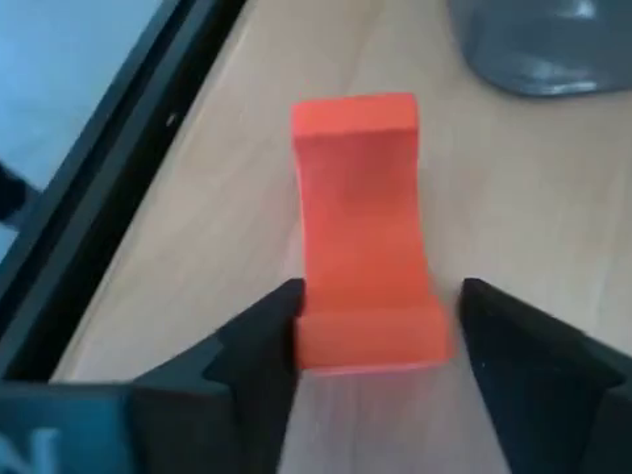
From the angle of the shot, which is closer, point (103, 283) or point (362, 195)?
point (362, 195)

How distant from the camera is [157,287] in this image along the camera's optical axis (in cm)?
11.1

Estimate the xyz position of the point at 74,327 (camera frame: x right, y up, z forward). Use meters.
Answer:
(-0.063, -0.023, 0.115)

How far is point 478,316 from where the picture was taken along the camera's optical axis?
0.094 m

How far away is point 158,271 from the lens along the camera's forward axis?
0.112 m

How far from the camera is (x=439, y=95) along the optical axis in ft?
0.396

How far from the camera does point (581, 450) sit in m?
0.061

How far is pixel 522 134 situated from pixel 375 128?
2.07 inches

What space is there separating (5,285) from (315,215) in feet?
0.279

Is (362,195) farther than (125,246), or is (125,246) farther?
(125,246)

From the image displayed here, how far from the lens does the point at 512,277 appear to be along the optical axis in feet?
0.330

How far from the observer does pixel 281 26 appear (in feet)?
0.447

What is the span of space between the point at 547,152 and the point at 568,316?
1.73 inches

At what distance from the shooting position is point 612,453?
0.055 m

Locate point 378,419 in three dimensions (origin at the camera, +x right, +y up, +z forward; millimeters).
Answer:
(13, -38, 89)

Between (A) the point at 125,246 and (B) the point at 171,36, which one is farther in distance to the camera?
(B) the point at 171,36

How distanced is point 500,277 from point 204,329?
0.239ft
